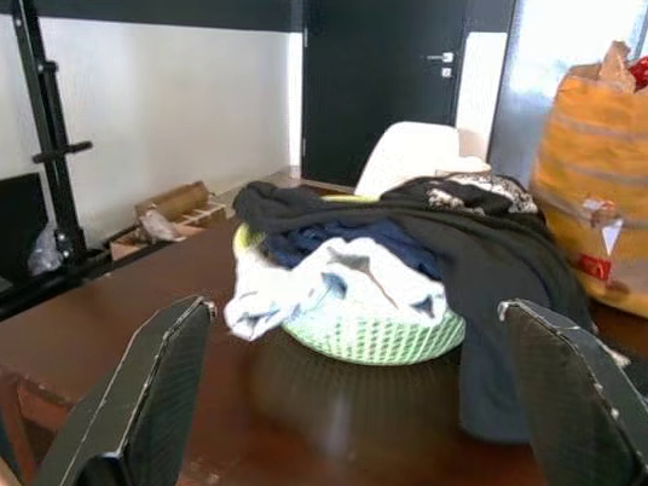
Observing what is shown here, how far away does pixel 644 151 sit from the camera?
460mm

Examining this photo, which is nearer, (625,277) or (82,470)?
(82,470)

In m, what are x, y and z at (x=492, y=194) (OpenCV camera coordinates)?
(0.174, -0.051, 0.505)

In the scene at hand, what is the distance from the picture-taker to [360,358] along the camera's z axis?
411mm

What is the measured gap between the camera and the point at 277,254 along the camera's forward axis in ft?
1.332

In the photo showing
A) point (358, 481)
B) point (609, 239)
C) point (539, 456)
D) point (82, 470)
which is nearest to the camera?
point (82, 470)

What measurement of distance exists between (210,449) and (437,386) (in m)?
0.189

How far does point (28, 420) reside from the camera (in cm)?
43.2

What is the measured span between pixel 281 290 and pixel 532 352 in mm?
265

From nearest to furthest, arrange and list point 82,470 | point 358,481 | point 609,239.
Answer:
point 82,470
point 358,481
point 609,239

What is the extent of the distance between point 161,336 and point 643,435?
0.249 feet

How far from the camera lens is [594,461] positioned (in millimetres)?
73

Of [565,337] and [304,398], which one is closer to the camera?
[565,337]

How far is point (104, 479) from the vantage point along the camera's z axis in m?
0.067

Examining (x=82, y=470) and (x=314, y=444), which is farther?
(x=314, y=444)

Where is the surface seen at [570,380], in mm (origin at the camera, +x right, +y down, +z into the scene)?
(41, 23, 81)

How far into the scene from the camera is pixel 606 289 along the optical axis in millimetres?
541

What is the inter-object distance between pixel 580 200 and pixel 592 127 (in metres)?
0.077

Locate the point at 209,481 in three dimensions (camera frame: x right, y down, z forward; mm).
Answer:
(-77, 159, 324)

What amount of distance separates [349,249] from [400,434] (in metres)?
0.142

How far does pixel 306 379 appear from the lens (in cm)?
41.3

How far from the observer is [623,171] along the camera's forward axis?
47.5 cm

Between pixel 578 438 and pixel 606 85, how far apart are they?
0.482 metres
